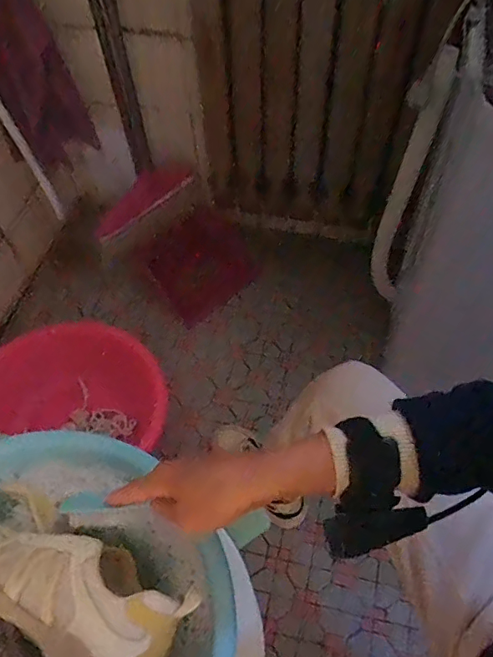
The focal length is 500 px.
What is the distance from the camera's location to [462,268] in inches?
29.89

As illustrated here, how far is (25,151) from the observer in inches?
39.12

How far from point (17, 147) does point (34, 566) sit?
2.754 ft

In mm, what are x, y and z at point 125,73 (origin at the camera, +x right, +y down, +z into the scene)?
(-208, -434, 913)

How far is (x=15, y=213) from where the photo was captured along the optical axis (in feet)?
3.564

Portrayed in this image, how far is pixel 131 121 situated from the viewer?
99.6cm

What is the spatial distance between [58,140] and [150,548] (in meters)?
0.838

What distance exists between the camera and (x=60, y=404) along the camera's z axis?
1039 mm

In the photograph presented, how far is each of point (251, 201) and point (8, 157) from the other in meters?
0.482

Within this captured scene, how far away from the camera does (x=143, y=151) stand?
3.504 ft

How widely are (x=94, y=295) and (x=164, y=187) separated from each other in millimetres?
307

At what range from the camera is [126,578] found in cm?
41.1

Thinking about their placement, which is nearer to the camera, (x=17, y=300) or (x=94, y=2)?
(x=94, y=2)

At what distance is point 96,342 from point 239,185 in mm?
440

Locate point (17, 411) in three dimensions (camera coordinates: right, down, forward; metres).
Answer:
(-0.475, 0.176, 1.026)

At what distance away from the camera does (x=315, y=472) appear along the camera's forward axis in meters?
0.338

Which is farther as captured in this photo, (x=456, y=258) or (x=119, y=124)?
(x=119, y=124)

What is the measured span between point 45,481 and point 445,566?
40.9cm

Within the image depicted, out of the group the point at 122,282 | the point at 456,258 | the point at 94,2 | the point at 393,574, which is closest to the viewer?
the point at 393,574

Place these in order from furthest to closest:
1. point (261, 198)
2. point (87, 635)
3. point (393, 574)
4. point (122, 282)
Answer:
point (122, 282), point (261, 198), point (393, 574), point (87, 635)

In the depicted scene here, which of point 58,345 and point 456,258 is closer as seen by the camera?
point 456,258

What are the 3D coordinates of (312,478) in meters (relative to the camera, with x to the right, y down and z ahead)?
(0.046, 0.105, 0.338)

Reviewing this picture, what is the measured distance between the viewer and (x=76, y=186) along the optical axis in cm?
108.8
